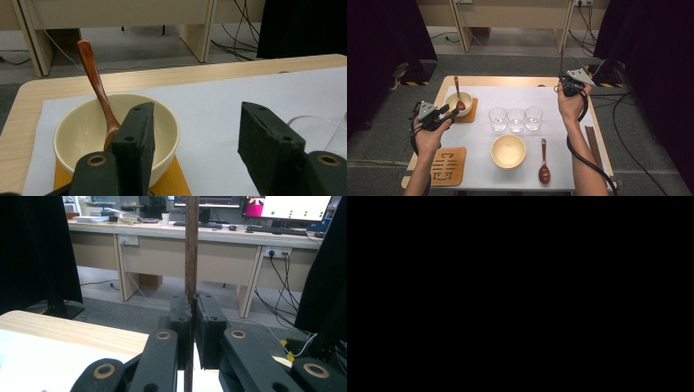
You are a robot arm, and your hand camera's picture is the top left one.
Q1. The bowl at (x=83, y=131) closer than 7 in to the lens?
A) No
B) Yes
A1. A

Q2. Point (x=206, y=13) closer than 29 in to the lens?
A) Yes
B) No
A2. B

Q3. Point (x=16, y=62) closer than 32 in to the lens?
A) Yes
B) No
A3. B

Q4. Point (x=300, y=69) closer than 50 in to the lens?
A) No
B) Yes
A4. B

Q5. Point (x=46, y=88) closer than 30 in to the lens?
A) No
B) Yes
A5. B

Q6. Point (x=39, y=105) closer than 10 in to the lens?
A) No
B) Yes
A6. A

